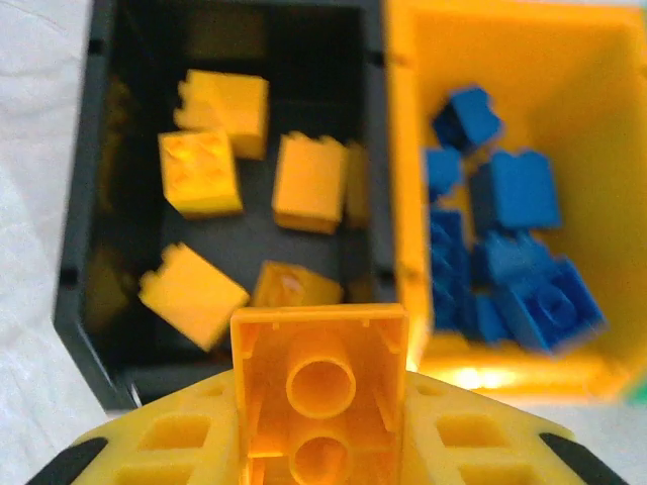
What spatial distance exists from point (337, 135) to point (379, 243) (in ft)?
0.35

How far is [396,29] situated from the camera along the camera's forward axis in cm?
16.3

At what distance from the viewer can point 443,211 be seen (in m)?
0.21

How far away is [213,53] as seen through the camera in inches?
7.49

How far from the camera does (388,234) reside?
147 mm

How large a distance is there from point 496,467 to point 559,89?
0.22m

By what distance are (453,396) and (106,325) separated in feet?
0.43

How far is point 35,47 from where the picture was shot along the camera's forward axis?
0.766 ft

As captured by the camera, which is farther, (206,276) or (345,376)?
(206,276)

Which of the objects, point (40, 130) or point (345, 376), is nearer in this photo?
point (345, 376)

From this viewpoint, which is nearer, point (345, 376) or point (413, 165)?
point (345, 376)

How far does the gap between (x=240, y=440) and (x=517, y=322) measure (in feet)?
0.50

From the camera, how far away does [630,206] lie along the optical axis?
0.17 meters

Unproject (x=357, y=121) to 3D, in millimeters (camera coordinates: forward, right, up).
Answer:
(171, 17, 53)

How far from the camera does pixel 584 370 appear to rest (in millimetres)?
177

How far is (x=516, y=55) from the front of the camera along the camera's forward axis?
0.625ft

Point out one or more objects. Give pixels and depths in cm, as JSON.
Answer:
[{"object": "yellow-orange bin", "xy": [404, 152], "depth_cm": 15.3}, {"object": "black bin", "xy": [73, 253], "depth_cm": 13.8}, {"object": "yellow brick", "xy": [319, 389], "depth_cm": 7.4}]

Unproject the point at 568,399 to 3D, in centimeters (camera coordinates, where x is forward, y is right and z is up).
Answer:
(18.5, 11.8, -7.3)
